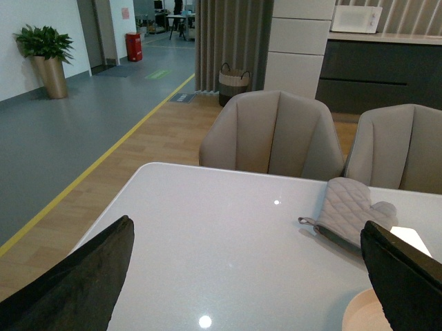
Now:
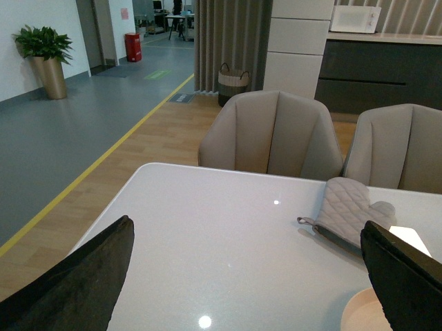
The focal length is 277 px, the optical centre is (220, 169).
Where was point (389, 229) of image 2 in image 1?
[390, 230]
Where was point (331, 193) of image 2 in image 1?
[332, 193]
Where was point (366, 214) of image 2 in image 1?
[367, 214]
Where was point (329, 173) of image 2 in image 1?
[330, 173]
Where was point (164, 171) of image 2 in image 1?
[164, 171]
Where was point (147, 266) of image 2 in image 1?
[148, 266]
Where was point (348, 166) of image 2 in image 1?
[349, 166]
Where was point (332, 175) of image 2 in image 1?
[333, 175]
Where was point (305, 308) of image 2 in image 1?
[306, 308]
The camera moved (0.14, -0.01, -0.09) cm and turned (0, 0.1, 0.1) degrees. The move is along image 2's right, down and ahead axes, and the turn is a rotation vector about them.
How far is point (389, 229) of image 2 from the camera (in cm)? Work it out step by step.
Match in image 1: (390, 230)
Lens distortion: small
Without the rotation = (390, 230) rotated by (0, -0.1, -0.1) degrees = (389, 230)
Parallax in y = 230 - 229 = 1 px, too small to triangulate
Depth ≈ 59.7 cm
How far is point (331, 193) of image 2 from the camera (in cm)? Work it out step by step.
Match in image 1: (332, 193)
Lens distortion: small
Without the rotation = (332, 193) rotated by (0, -0.1, -0.1) degrees = (331, 193)
Parallax in x = 331 - 331 = 0 px, too small to triangulate
Depth ≈ 65.8 cm
